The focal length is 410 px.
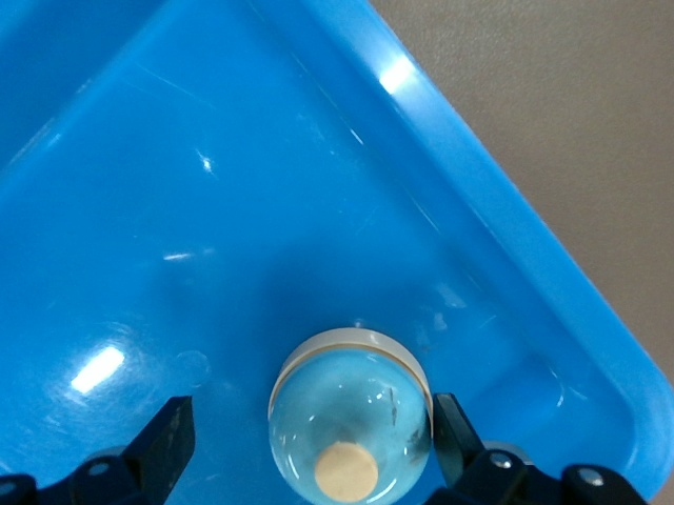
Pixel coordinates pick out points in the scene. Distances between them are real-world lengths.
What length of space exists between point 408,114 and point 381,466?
10.9 cm

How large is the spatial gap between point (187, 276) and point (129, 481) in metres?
0.081

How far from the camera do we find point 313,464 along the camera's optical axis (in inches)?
5.10

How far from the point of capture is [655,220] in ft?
0.496

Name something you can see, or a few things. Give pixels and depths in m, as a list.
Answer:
- tray floor (211, 210): 0.159 m
- bell (353, 416): 0.129 m

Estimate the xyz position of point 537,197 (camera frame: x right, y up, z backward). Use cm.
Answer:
(7.4, 2.1, -15.2)

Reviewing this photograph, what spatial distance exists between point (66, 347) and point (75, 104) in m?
0.100

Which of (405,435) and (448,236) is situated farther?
(448,236)

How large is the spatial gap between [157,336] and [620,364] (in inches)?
6.68

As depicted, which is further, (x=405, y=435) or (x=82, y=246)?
(x=82, y=246)

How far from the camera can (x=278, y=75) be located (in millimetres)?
149

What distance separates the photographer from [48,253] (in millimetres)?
165

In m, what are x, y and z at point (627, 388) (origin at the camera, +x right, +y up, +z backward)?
(0.092, -0.043, -0.129)

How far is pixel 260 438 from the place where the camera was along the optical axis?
0.174m

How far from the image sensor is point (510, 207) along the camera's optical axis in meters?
0.122

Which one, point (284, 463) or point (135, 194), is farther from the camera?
point (135, 194)

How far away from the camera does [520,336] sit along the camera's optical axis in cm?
15.9

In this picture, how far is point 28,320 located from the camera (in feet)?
0.559
